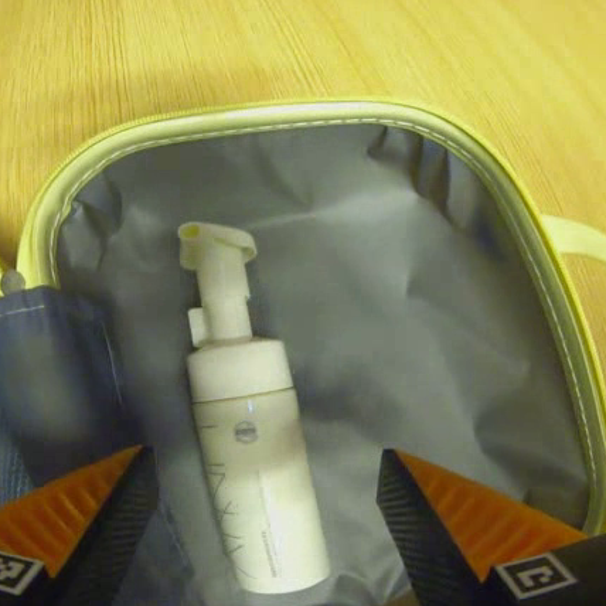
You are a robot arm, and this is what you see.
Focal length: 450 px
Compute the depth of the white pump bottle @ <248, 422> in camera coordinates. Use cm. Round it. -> 18 centimeters
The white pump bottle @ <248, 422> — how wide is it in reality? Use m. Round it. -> 0.05 meters
